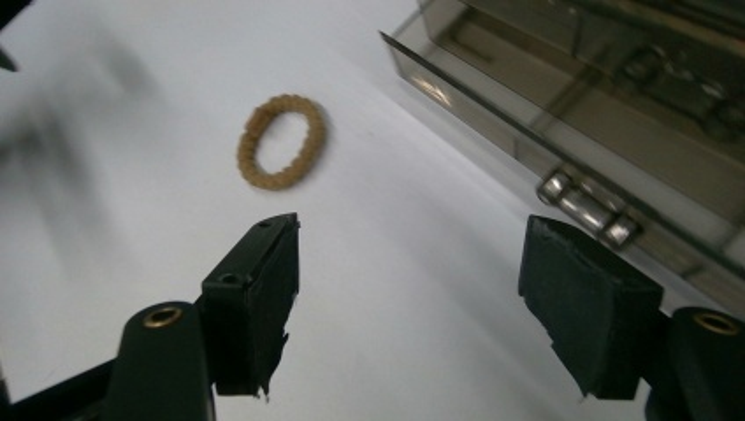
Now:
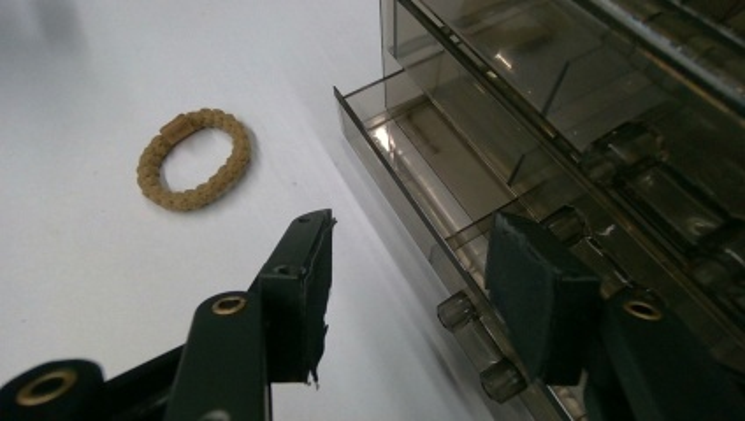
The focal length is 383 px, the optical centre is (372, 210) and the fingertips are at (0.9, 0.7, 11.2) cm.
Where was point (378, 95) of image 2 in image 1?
[420, 30]
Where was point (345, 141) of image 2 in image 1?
[403, 81]
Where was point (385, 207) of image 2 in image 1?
[460, 127]
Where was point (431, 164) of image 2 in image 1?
[488, 73]
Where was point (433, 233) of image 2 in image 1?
[512, 127]
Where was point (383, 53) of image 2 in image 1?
out of view
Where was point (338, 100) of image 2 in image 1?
[387, 43]
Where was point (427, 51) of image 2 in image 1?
out of view
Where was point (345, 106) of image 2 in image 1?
[396, 45]
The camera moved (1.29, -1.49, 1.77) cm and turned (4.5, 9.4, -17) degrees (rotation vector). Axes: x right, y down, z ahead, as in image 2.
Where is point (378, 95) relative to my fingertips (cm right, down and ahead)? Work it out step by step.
Match in image 1: (420, 30)
Lens distortion: small
Corrected for the turn = (420, 30) rotated by (-4.5, -9.4, 17) degrees = (401, 79)
Parallax in x = 401 - 378 = 23 px
Pixels from centre = 401 - 372 = 29 px
Depth = (focal length * move right - pixels from centre * move ahead) / parallax = (383 * 1.29 - 29 * 1.77) / 23 = (494.07 - 51.33) / 23 = 442.74 / 23 = 19.2 cm
Right of the camera = (x - centre x) * depth / focal length = (378 - 372) * 19.2 / 383 = 0.3 cm
Down from the camera = (y - centre y) * depth / focal length = (95 - 210) * 19.2 / 383 = -5.8 cm
Offset = (right, down, depth) - fingertips = (0.3, -5.8, 19.2) - (0.9, 0.7, 11.2) = (-0.6, -6.5, 8.0) cm
If I closed now, would that point be between the fingertips? no
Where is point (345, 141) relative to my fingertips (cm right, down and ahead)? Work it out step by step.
Match in image 1: (403, 81)
Lens distortion: small
Corrected for the turn = (403, 81) rotated by (-4.5, -9.4, 17) degrees = (372, 119)
Parallax in x = 372 - 345 = 27 px
Pixels from centre = 372 - 372 = 0 px
Depth = (focal length * move right - pixels from centre * move ahead) / parallax = (383 * 1.29 - 0 * 1.77) / 27 = (494.07 - 0) / 27 = 494.07 / 27 = 18.3 cm
Right of the camera = (x - centre x) * depth / focal length = (345 - 372) * 18.3 / 383 = -1.3 cm
Down from the camera = (y - centre y) * depth / focal length = (141 - 210) * 18.3 / 383 = -3.3 cm
Offset = (right, down, depth) - fingertips = (-1.3, -3.3, 18.3) - (0.9, 0.7, 11.2) = (-2.2, -4.0, 7.1) cm
If I closed now, would that point be between the fingertips? no
